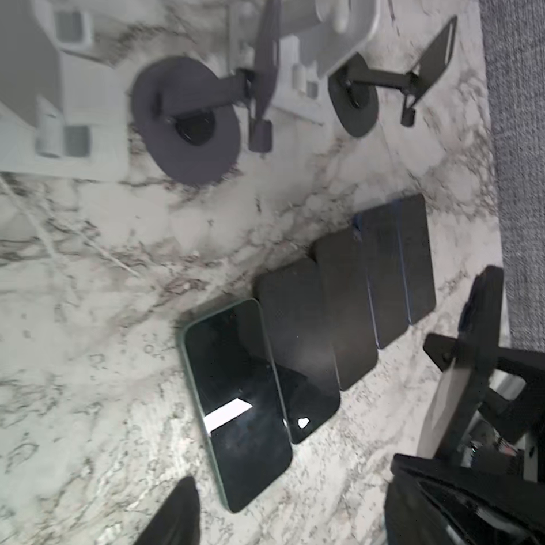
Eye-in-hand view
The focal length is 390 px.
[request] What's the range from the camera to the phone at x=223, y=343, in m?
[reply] ~0.289 metres
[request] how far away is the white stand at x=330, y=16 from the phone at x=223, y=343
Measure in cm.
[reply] ~22.4 centimetres
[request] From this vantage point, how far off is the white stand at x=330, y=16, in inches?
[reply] ~10.1 inches
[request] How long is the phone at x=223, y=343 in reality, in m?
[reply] ~0.145 metres
